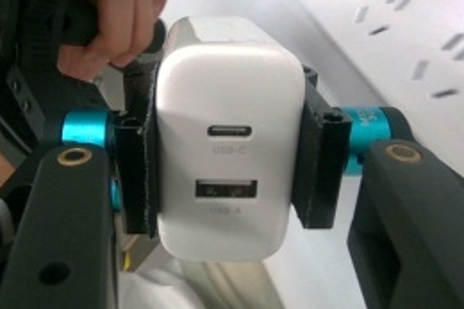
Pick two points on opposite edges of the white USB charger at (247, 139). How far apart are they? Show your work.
True size ~ 3.1 cm
Edge pixels: (161, 139), (297, 139)
Size in the image = 297 - 161 = 136 px
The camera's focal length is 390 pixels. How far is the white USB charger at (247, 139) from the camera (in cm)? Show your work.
Depth = focal length * true size / size in the image = 390 * 3.1 / 136 = 8.9 cm
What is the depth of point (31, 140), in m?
0.15
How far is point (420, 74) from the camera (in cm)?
14.4
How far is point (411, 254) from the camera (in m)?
0.06
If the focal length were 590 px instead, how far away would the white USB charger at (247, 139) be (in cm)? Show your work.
Depth = focal length * true size / size in the image = 590 * 3.1 / 136 = 13.4 cm
